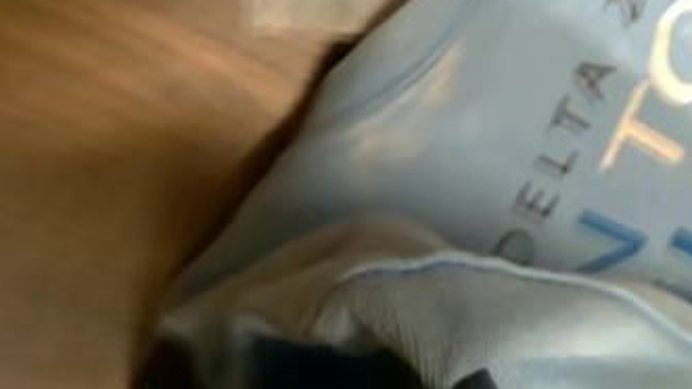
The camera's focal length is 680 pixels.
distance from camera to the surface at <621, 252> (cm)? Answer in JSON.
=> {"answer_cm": 23.4}
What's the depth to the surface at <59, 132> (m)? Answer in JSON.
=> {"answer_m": 0.177}
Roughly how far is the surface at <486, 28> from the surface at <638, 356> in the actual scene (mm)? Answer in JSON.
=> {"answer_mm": 122}
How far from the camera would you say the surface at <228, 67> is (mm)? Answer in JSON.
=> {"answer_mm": 185}
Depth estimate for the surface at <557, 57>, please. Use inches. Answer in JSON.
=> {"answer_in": 8.2}
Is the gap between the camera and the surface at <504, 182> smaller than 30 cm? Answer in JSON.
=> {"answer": true}
